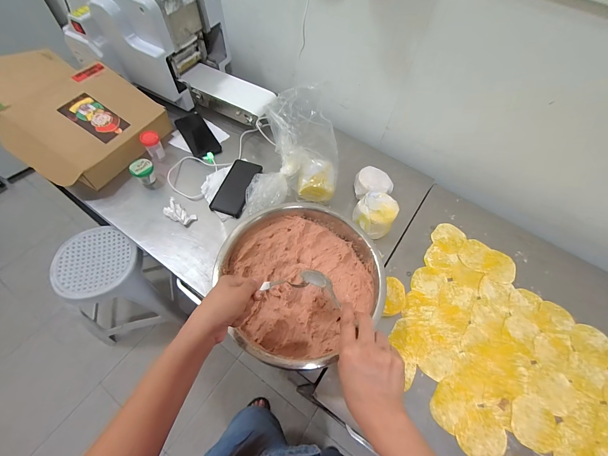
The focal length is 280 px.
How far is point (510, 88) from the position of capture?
594mm

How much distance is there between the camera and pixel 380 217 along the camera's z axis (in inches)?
23.76

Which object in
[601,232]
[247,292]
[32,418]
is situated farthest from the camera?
[32,418]

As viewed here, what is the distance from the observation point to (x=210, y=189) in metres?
0.689

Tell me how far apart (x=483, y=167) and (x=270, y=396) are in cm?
114.1

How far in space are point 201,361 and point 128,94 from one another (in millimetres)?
687

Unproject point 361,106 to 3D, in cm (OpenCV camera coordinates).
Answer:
(16.7, -35.0, 80.1)

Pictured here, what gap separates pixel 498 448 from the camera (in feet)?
1.521

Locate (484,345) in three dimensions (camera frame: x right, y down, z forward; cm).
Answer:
(35.6, 23.1, 54.8)

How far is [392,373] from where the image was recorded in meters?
0.299

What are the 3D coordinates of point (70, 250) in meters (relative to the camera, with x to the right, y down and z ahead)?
(-0.792, 0.076, 0.941)

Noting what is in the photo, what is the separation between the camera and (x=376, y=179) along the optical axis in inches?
27.75

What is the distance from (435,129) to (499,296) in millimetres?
435

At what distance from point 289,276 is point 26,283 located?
155.4cm

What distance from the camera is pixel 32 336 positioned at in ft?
3.990

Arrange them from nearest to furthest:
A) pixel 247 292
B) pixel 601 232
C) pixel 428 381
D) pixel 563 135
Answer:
pixel 247 292
pixel 428 381
pixel 563 135
pixel 601 232

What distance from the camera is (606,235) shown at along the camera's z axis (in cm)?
68.2

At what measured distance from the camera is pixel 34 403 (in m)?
1.113

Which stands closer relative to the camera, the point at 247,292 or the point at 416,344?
the point at 247,292

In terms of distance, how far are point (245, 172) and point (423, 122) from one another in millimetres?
488

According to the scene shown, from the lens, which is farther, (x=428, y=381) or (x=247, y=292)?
(x=428, y=381)

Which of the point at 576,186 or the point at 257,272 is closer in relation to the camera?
the point at 257,272

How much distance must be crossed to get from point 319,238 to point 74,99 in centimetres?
65.0
